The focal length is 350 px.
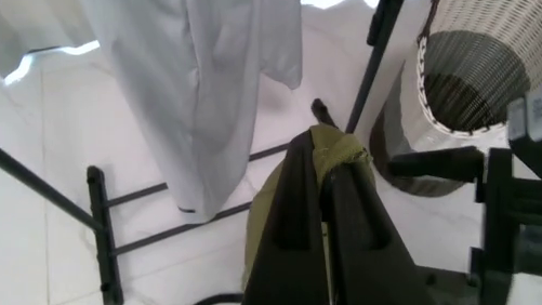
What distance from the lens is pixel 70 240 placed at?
0.93 m

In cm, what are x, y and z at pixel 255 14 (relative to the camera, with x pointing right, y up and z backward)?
(-2.4, 22.4, -56.5)

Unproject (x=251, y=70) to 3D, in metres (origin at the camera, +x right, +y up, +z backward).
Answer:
(-0.034, 0.146, -0.625)

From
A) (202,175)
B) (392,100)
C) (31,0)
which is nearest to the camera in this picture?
(202,175)

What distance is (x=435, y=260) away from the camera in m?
0.91

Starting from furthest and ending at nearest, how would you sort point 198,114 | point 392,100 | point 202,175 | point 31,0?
point 31,0, point 392,100, point 202,175, point 198,114

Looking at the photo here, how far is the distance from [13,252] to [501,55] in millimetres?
1382

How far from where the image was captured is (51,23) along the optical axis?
1.12 m

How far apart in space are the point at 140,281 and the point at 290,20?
0.72m

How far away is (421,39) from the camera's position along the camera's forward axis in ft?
2.22

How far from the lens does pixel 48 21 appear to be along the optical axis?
111.3 centimetres

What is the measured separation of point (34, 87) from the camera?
116.2 cm

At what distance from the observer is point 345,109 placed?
1150mm

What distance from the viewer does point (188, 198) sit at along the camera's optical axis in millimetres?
620

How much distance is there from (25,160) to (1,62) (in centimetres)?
34.1

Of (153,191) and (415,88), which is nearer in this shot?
(415,88)

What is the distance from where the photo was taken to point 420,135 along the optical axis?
678 millimetres

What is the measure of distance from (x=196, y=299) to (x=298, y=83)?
581 millimetres

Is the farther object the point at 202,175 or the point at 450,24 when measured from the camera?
the point at 450,24

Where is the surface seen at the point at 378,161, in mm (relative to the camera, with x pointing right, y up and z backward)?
(309, -27, -994)

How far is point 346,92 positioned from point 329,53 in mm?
179

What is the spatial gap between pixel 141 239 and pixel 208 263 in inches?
7.51
